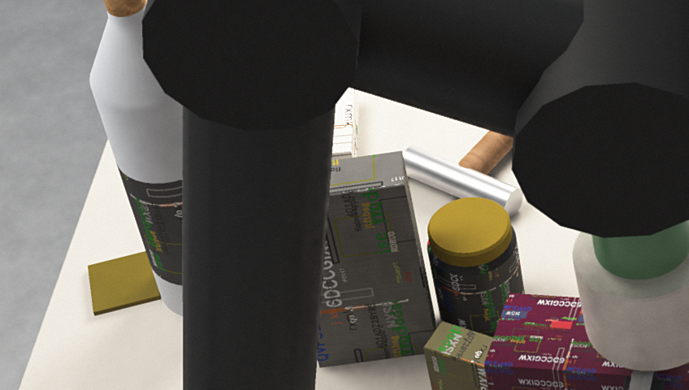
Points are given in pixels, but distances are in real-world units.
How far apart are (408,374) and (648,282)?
0.450 m

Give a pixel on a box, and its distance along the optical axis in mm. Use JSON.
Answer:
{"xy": [373, 266], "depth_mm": 1466}

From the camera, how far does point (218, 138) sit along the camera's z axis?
1.042m

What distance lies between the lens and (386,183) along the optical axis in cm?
141.3

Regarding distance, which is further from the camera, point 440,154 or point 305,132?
point 440,154

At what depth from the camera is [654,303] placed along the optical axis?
109.2 cm

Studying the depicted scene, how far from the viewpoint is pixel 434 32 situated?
98.0 centimetres

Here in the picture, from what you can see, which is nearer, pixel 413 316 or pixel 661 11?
pixel 661 11

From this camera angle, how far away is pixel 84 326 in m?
1.620

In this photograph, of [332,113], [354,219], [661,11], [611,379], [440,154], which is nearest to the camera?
[661,11]

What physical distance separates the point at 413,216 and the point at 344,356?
139 mm

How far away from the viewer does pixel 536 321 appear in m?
1.214

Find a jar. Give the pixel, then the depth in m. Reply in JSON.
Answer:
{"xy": [473, 262], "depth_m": 1.473}

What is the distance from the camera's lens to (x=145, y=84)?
143.9 cm

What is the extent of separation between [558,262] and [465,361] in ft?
0.644

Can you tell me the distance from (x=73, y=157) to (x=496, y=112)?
192.7 cm

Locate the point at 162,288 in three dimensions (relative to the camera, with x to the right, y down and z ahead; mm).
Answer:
(-148, 77, 1601)

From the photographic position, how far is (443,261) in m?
1.485

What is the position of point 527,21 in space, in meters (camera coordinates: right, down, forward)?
(0.092, -0.087, 0.988)
